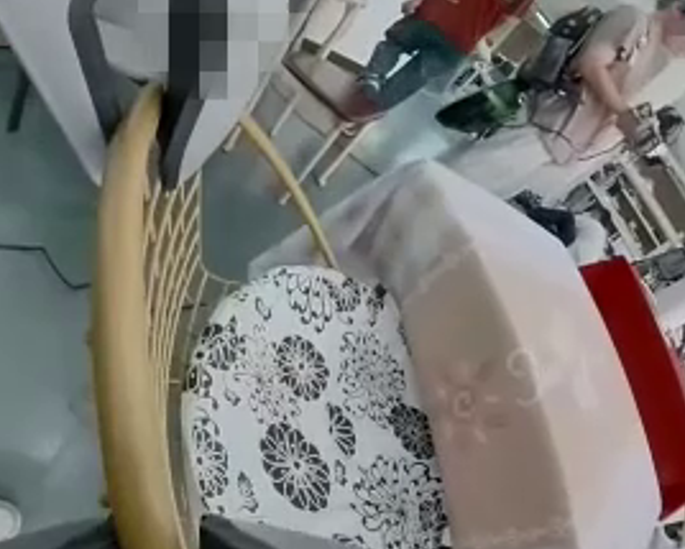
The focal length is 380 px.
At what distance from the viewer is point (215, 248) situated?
1.17 meters

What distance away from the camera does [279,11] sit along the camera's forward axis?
12.4 cm

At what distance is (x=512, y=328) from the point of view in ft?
1.52

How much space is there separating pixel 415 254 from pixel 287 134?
1.50m

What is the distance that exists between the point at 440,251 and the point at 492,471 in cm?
26.7

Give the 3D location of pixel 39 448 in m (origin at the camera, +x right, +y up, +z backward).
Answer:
(-0.556, -0.339, -0.532)

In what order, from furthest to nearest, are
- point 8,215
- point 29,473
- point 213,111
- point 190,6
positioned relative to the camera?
point 8,215 > point 29,473 > point 213,111 > point 190,6

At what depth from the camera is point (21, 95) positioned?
2.666ft

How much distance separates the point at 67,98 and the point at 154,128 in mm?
34

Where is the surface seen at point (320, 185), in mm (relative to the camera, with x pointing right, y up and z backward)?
(-83, 391, -1755)

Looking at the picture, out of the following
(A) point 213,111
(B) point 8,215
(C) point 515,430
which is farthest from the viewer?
(B) point 8,215

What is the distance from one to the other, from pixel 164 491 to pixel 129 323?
0.05 metres

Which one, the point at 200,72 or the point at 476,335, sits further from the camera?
the point at 476,335

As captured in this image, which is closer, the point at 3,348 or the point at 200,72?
the point at 200,72

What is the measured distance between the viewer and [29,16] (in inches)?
3.27

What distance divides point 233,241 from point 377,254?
0.73m

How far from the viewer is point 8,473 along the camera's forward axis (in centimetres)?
46.5

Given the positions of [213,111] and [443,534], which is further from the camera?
[443,534]

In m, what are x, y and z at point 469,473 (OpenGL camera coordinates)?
(0.165, -0.227, -0.457)

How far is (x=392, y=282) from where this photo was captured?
0.60 m

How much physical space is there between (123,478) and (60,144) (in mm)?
1235

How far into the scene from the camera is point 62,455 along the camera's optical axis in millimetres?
559

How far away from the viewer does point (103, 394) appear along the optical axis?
8.3 cm
